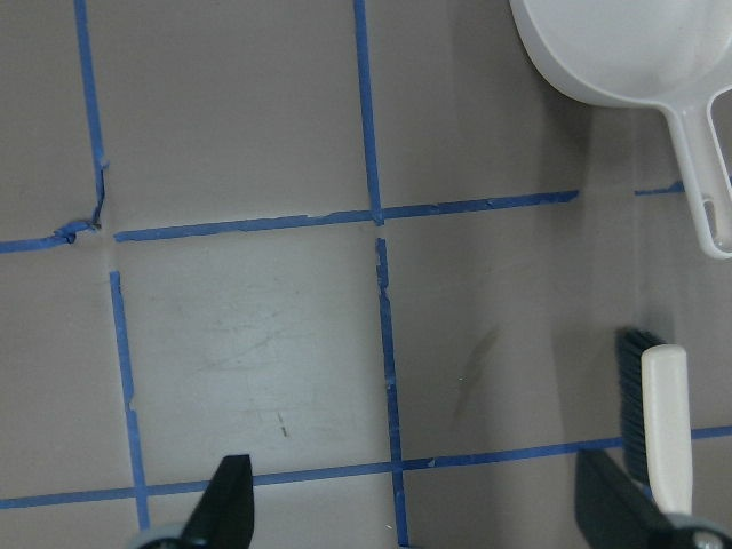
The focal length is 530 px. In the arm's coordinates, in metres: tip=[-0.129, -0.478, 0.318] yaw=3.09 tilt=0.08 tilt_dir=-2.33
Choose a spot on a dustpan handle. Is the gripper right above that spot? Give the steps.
Dustpan handle: pixel (702, 166)
Spot straight below the gripper: (367, 320)
Error right in the image ≈ 0.260 m
Error up in the image ≈ 0.126 m
Image right, in the arm's axes = (cos(yaw), sin(yaw)) = (cos(3.09), sin(3.09)) = (-0.999, 0.052)
Image up, in the arm's axes = (-sin(yaw), cos(yaw)) = (-0.052, -0.999)
Move = error right × image right + error up × image up = 0.260 × (-0.999, 0.052) + 0.126 × (-0.052, -0.999) = (-0.266, -0.112) m
New position = tip + move = (-0.129, -0.478) + (-0.266, -0.112) = (-0.395, -0.590) m
Length of the move = √((-0.266)² + (-0.112)²) = 0.289 m
Lined up (within 0.02 m)? 0.289 ≥ 0.02, so no
